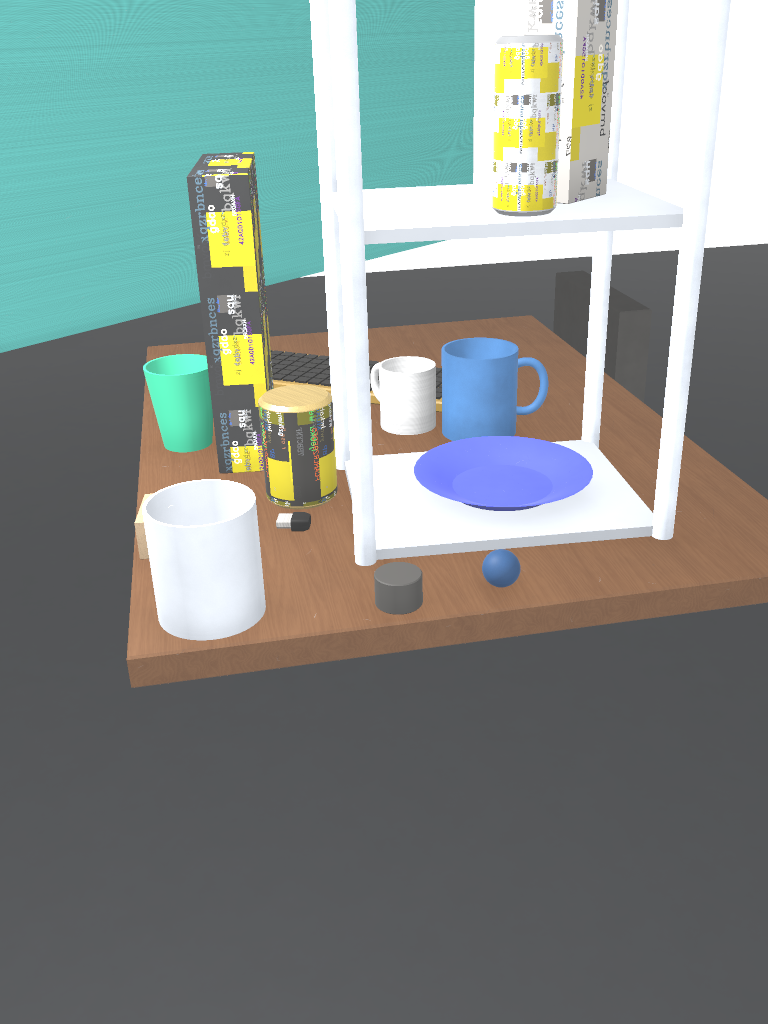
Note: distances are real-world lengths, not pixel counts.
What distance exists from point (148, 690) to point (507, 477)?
1.269 m

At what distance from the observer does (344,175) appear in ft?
2.490

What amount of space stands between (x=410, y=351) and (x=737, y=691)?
103.4 cm

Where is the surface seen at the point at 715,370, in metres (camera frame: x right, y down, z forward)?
(1.263, -0.539, 3.819)

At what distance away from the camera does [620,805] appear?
172.8 centimetres

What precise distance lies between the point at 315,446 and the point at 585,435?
32.5 centimetres

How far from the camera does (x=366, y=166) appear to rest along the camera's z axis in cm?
557.9

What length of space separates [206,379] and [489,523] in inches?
15.20

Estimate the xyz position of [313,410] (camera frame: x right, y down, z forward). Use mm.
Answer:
(-68, -98, 972)

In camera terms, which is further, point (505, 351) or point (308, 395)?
point (505, 351)

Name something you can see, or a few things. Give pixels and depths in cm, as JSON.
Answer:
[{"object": "can", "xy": [526, 124], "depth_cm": 78.9}, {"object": "ball", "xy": [501, 568], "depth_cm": 84.5}]

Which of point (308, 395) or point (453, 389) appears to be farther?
point (453, 389)

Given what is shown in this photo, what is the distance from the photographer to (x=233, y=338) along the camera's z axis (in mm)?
1039

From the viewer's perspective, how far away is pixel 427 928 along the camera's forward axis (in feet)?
4.939

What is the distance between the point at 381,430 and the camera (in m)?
1.207

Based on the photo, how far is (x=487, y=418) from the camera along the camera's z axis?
1142 mm

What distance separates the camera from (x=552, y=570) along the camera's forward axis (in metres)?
0.888

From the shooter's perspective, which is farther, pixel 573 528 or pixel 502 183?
pixel 573 528
